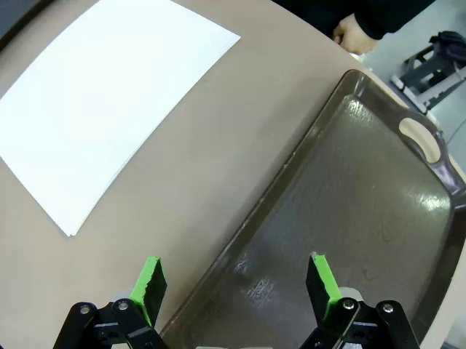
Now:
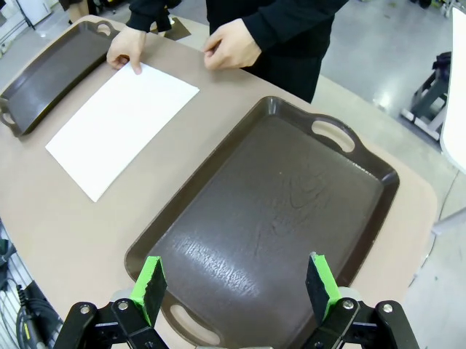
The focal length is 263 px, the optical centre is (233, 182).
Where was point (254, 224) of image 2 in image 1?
[342, 269]
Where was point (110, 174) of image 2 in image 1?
[93, 185]
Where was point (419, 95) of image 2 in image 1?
[410, 65]
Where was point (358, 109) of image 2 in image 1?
hidden
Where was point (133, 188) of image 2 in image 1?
[142, 215]
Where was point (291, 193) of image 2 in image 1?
[383, 220]
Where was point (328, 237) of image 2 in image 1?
[412, 274]
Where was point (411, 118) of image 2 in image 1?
[400, 86]
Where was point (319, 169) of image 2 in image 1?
[408, 186]
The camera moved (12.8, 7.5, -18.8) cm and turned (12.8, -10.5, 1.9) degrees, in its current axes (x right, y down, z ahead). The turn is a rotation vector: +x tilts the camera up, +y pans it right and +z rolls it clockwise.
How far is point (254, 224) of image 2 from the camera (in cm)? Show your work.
Match in image 1: (342, 269)
Lens distortion: too large to triangulate
Depth ≈ 38.7 cm
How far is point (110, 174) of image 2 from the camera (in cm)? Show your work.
Match in image 1: (93, 185)
Lens distortion: too large to triangulate
Depth ≈ 43.4 cm
